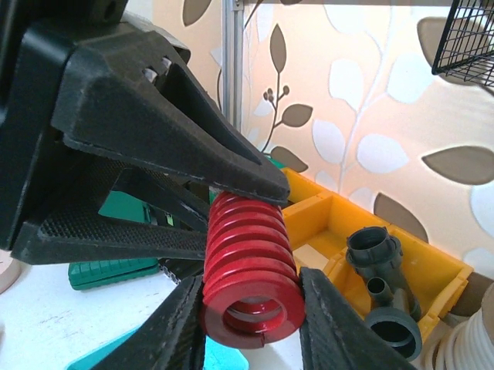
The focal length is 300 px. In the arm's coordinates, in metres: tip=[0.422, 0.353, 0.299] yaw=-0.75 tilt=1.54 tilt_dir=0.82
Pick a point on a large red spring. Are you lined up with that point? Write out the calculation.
Large red spring: at (261, 261)
Where the gripper would land if lowered vertically: (247, 287)
Offset right in the picture ≈ 0.003 m
Offset up in the picture ≈ -0.004 m
Picture right, in the arm's axes = (cos(yaw), sin(yaw)) = (cos(-0.75), sin(-0.75)) = (0.732, -0.682)
Picture up, in the arm's axes = (-sin(yaw), cos(yaw)) = (0.682, 0.732)
Move = offset right · picture right + offset up · picture up = 0.003 · (0.732, -0.682) + (-0.004) · (0.682, 0.732) = (-0.001, -0.005) m
Goal = tip + move = (0.422, 0.353) + (-0.001, -0.005) = (0.421, 0.348) m
Distance to move = √((-0.001)² + (-0.005)²) = 0.005 m
Lined up (within 0.02 m)? 0.005 < 0.02, so yes
